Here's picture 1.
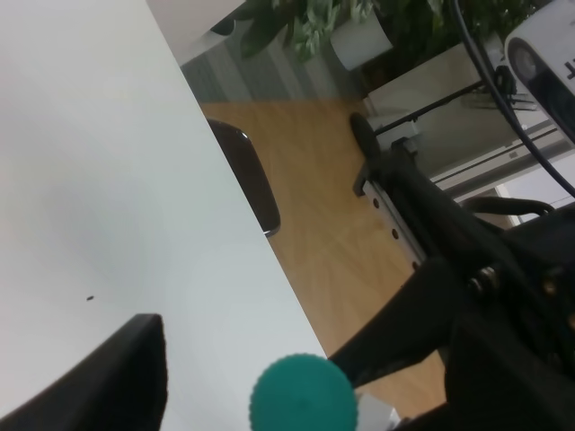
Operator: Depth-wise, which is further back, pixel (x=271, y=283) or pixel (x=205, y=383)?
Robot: pixel (x=271, y=283)
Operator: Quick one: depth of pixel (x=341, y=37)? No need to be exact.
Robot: 13 feet
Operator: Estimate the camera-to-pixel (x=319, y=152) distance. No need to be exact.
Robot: 10 feet
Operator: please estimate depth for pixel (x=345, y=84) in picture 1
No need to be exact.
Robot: 13 feet
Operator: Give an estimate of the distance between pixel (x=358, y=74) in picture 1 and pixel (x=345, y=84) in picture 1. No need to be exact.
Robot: 1 foot
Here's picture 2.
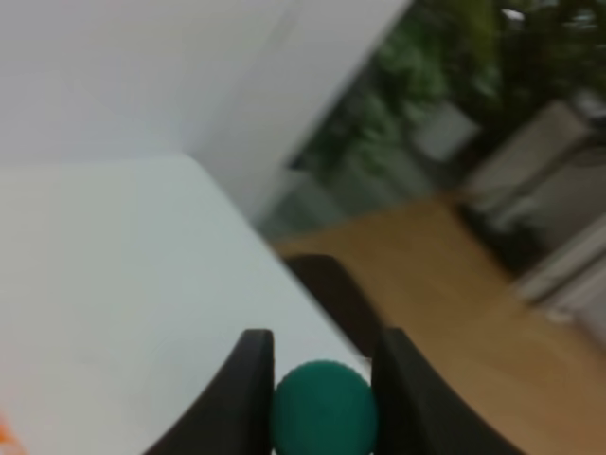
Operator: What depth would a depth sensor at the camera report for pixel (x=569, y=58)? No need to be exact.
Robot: 10 feet
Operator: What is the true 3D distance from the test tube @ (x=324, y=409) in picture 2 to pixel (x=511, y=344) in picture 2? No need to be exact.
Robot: 10 feet
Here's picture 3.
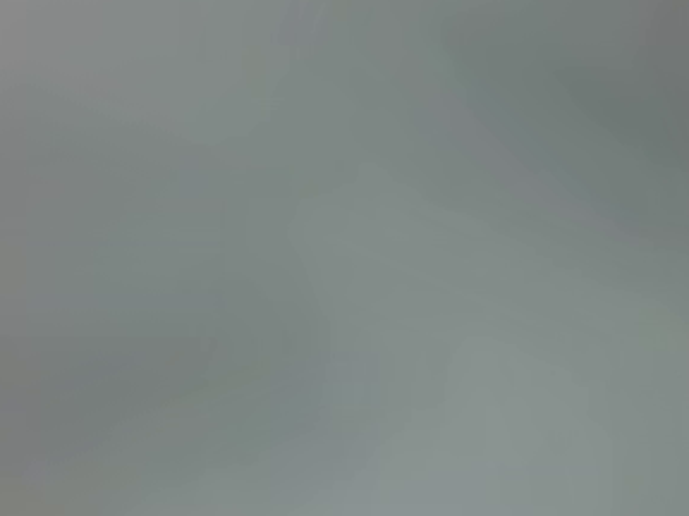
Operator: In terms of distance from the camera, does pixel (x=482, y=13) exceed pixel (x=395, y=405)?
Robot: yes
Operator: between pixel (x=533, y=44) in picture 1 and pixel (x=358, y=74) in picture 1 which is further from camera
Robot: pixel (x=358, y=74) in picture 1
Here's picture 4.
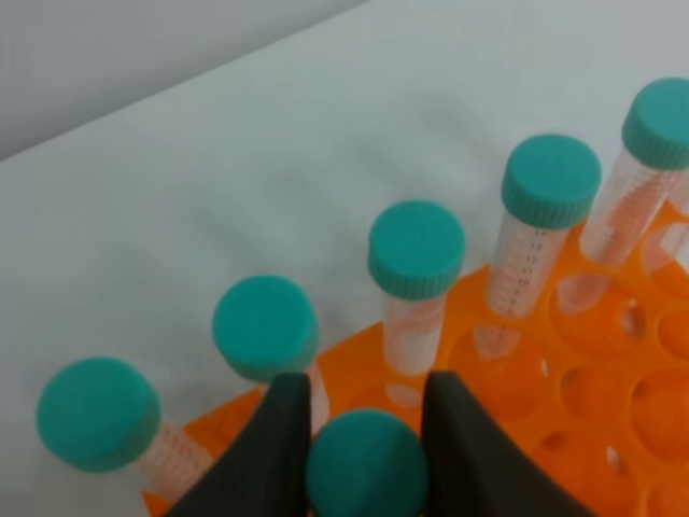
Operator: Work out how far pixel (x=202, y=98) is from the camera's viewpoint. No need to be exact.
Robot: 1 foot
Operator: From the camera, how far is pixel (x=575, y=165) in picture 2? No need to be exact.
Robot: 11 feet
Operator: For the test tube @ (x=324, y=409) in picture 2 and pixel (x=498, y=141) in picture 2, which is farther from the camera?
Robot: pixel (x=498, y=141) in picture 2
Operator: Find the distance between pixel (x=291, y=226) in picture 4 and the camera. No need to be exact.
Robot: 1 foot
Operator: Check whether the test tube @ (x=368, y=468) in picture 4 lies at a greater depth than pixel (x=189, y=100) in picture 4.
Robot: no
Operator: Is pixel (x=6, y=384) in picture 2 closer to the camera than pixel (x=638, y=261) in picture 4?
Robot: no
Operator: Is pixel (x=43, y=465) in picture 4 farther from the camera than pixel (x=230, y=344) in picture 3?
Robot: no
